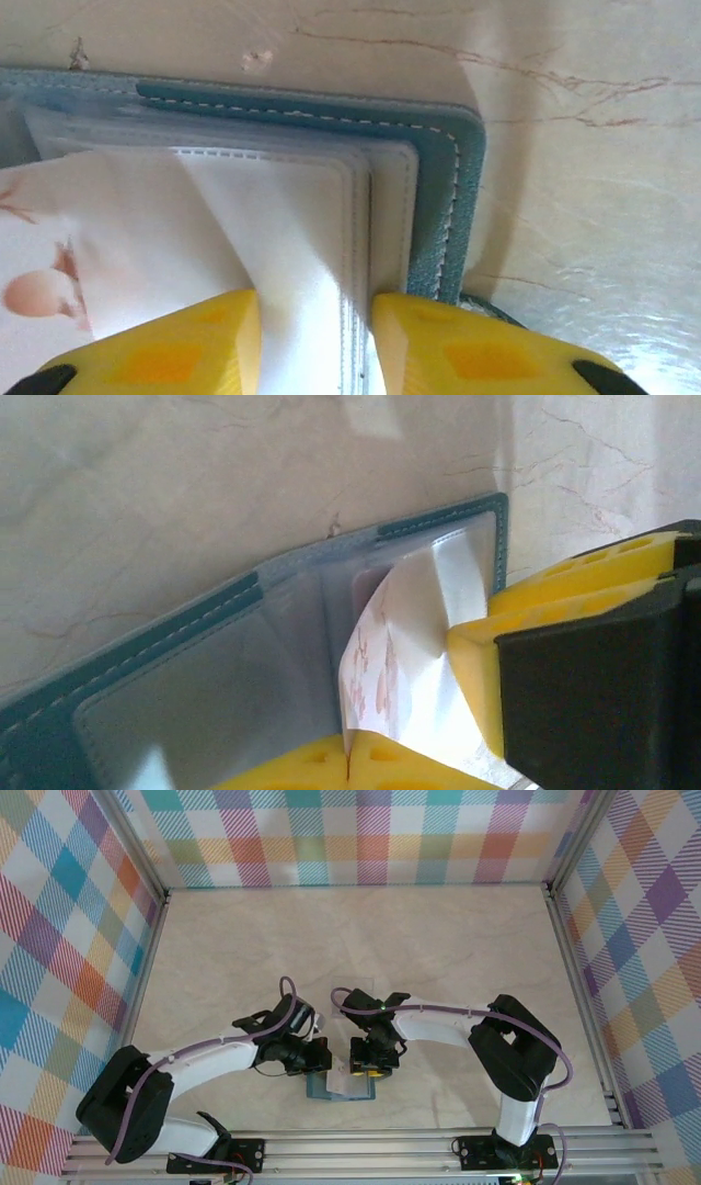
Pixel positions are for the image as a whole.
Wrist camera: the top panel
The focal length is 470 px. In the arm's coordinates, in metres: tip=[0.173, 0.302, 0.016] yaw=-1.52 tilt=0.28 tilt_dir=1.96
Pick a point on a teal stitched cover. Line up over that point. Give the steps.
Teal stitched cover: pixel (454, 181)
Going straight down, the gripper lands at: (320, 313)
Gap right in the picture: about 0.021 m
Gap up in the picture: about 0.033 m
Picture right, in the arm's axes = (cos(yaw), sin(yaw)) = (cos(-1.52), sin(-1.52)) = (0.051, -0.999)
Picture up, in the arm's axes = (-sin(yaw), cos(yaw)) = (0.999, 0.051)
Move = gap right * picture right + gap up * picture up = 0.021 * (0.051, -0.999) + 0.033 * (0.999, 0.051) = (0.034, -0.019) m
Target = tip + move = (0.173, 0.302) + (0.034, -0.019) = (0.207, 0.283) m
Distance to move = sqrt(0.034^2 + (-0.019)^2) = 0.039 m
Lined up to begin with (within 0.02 m)? 0.039 >= 0.02, so no
